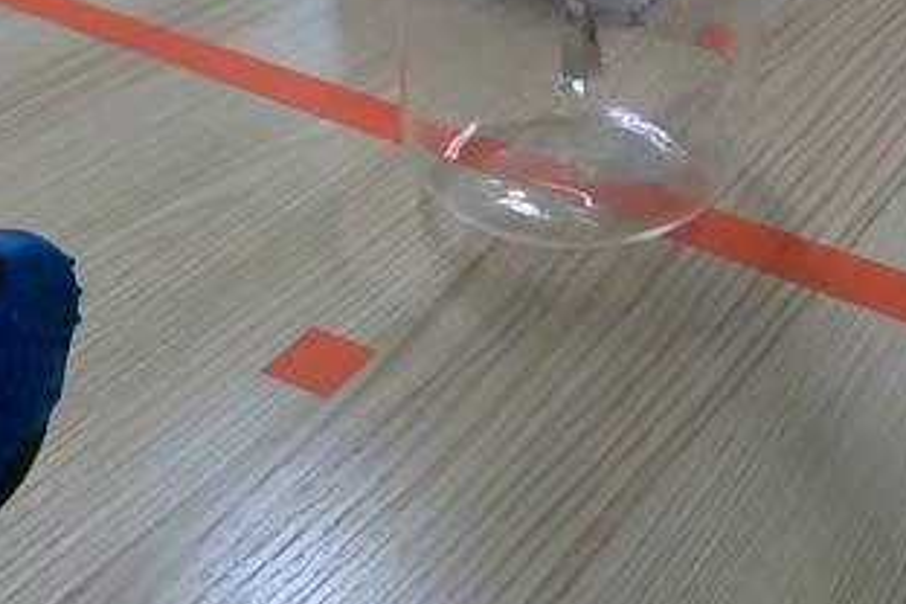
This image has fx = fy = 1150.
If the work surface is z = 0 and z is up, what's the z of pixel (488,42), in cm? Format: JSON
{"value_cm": 5.9}

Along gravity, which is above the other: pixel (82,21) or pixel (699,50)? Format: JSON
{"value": "pixel (699,50)"}

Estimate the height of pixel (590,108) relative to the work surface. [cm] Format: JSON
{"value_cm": 4.4}

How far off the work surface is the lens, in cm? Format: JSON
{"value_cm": 17.5}

